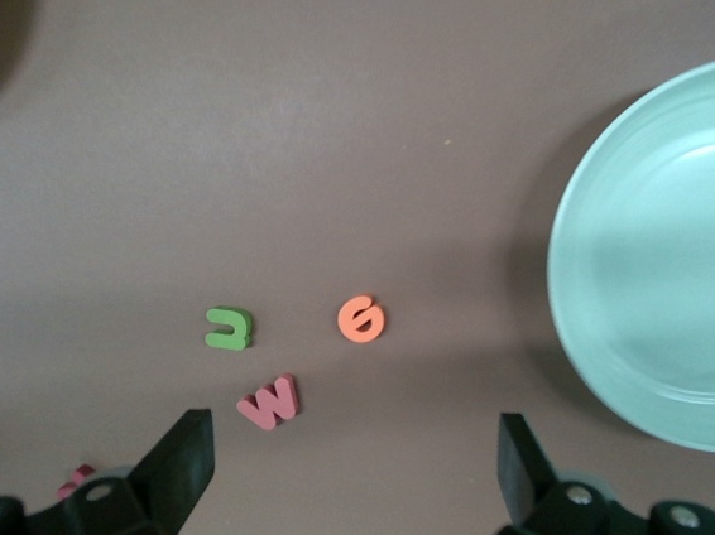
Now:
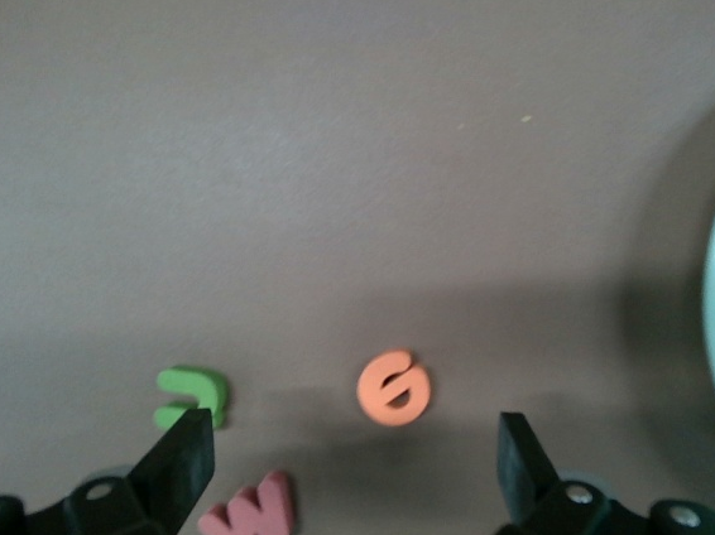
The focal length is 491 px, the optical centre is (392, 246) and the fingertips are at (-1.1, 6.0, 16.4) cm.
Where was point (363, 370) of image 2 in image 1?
[341, 307]
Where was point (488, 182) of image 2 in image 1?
[422, 184]
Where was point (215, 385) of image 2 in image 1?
[244, 319]
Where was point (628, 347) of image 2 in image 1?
[513, 293]
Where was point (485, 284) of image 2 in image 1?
[421, 251]
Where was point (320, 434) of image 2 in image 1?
[313, 348]
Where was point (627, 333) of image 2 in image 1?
[511, 284]
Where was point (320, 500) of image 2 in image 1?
[314, 391]
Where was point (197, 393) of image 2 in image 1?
[233, 324]
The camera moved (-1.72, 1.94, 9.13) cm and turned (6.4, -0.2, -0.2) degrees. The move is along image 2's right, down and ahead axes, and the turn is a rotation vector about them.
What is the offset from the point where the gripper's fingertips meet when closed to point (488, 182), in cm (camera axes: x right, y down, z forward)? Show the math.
Match in image 1: (422, 184)
Lens distortion: small
Without the rotation = (422, 184) rotated by (-6.4, 0.2, 0.2) degrees = (424, 239)
Parallax in x = 424 - 488 = -64 px
Pixels from centre = 424 - 392 = 32 px
Depth = (focal length · move right - pixels from centre · move ahead) / parallax = (491 · (-1.72) - 32 · 9.13) / (-64) = (-844.52 - 292.16) / (-64) = -1136.68 / (-64) = 17.8 cm
Right of the camera = (x - centre x) · depth / focal length = (488 - 392) · 17.8 / 491 = 3.5 cm
Down from the camera = (y - centre y) · depth / focal length = (182 - 246) · 17.8 / 491 = -2.3 cm
From the fingertips = (right, down, depth) - fingertips = (3.5, -2.3, 17.8) - (-1.1, 6.0, 16.4) = (4.6, -8.3, 1.4) cm
Is that point where the fingertips would close? no
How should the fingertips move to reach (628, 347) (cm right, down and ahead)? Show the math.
Match in image 1: (513, 293)
Lens distortion: small
Without the rotation = (513, 293) rotated by (-6.4, 0.2, 0.2) degrees = (517, 350)
Parallax in x = 517 - 628 = -111 px
Pixels from centre = 517 - 392 = 125 px
Depth = (focal length · move right - pixels from centre · move ahead) / parallax = (491 · (-1.72) - 125 · 9.13) / (-111) = (-844.52 - 1141.25) / (-111) = -1985.77 / (-111) = 17.9 cm
Right of the camera = (x - centre x) · depth / focal length = (628 - 392) · 17.9 / 491 = 8.6 cm
Down from the camera = (y - centre y) · depth / focal length = (347 - 246) · 17.9 / 491 = 3.7 cm
From the fingertips = (right, down, depth) - fingertips = (8.6, 3.7, 17.9) - (-1.1, 6.0, 16.4) = (9.7, -2.3, 1.5) cm
Is that point where the fingertips would close? no
